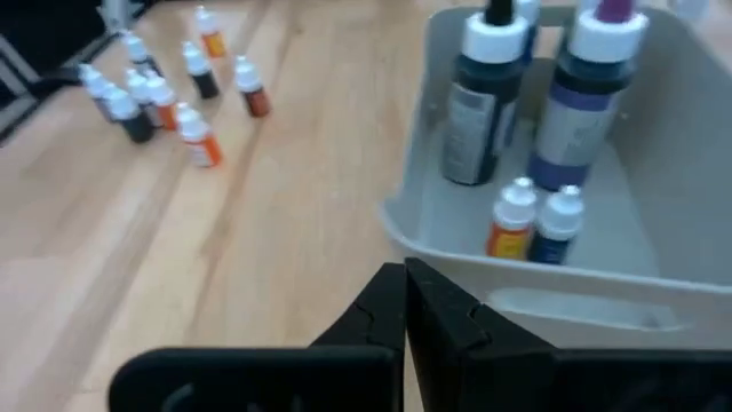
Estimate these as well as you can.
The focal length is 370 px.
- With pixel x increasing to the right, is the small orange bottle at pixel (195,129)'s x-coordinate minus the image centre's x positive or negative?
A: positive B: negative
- B: negative
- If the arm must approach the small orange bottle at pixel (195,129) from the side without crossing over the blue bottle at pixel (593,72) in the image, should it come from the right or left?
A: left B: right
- A: left
